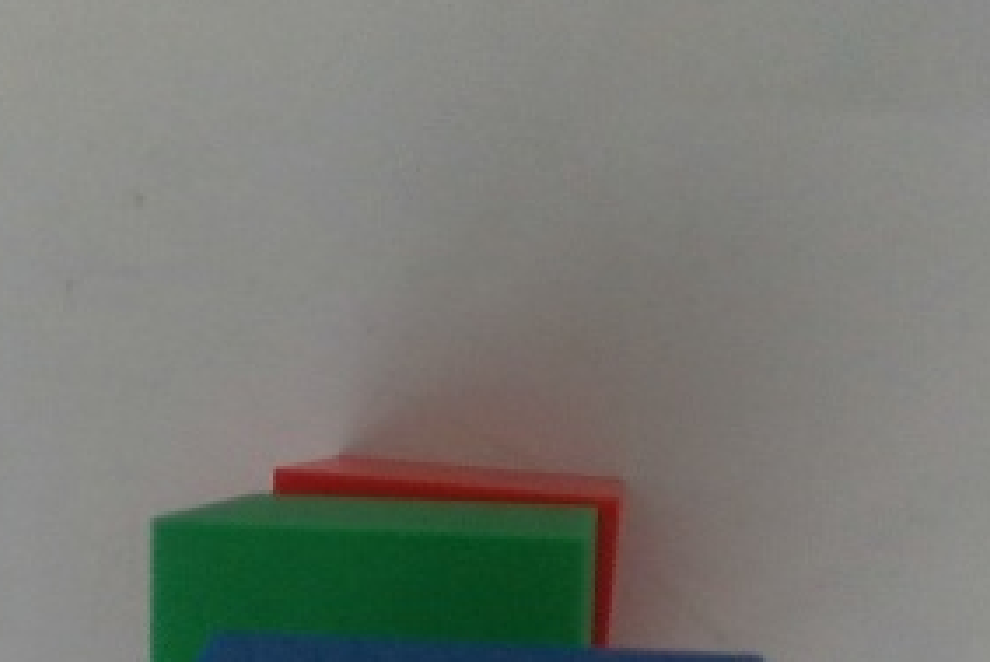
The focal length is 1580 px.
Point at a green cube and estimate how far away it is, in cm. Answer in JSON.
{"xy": [274, 565], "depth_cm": 19.2}
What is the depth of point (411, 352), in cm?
27.1
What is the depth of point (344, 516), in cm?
21.5
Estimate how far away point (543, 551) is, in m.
0.188
